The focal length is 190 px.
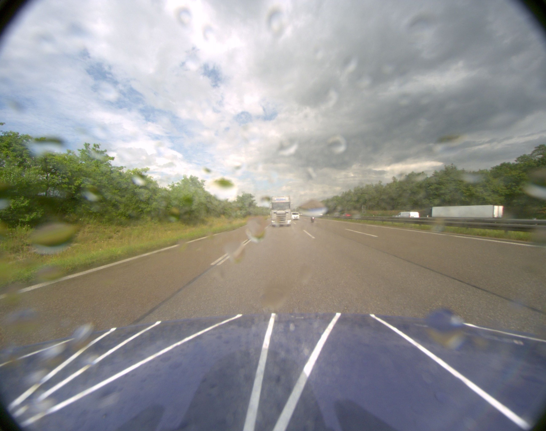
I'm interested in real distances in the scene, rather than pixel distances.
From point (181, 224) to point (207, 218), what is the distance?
940 centimetres

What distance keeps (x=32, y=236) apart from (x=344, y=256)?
15.4 m

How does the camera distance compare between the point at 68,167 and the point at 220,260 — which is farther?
the point at 68,167

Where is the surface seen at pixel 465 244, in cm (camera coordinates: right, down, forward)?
(870, 124, 870)

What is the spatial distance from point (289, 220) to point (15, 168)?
21201 millimetres

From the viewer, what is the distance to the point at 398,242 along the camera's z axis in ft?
32.8

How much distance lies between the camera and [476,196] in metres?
49.3

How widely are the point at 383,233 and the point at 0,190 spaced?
2144 cm

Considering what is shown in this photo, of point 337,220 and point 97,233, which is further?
point 337,220

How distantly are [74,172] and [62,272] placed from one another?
11571mm

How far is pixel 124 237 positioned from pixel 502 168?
102 m

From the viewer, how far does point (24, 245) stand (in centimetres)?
915

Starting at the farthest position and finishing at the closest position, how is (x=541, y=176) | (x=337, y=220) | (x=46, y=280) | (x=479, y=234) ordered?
(x=541, y=176) > (x=337, y=220) > (x=479, y=234) > (x=46, y=280)

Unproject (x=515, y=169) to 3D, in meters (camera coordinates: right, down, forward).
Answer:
(71.44, -14.38, 56.83)

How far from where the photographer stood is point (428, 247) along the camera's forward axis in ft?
28.2

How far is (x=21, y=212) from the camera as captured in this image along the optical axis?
961 centimetres

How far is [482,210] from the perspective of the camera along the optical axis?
1765 inches

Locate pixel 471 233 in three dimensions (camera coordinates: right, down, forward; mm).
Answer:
(11255, 915, 10918)

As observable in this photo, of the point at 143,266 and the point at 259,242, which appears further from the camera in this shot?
the point at 259,242

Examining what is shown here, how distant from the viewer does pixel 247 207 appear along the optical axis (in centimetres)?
6039

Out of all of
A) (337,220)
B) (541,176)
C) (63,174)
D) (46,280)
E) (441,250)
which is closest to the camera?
(46,280)

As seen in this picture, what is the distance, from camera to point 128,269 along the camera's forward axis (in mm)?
6212

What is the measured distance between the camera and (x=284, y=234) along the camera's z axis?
15.8 meters
